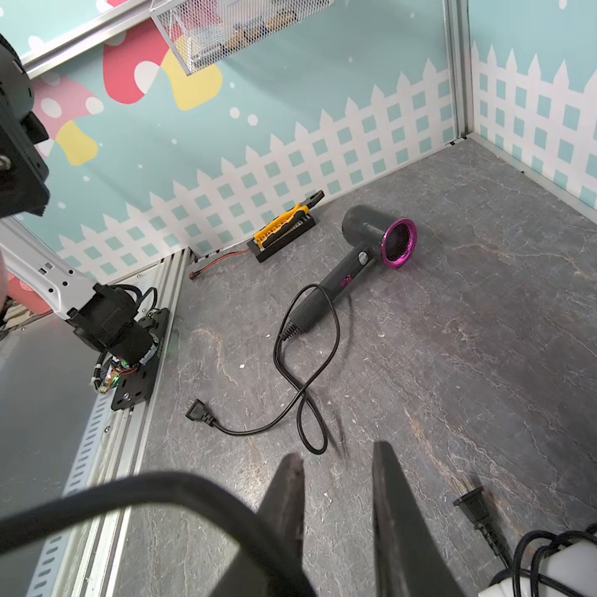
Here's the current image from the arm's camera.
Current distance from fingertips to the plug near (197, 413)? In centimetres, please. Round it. about 44 cm
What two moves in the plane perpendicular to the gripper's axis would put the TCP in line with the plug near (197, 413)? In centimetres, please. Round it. left 19 cm, down 27 cm
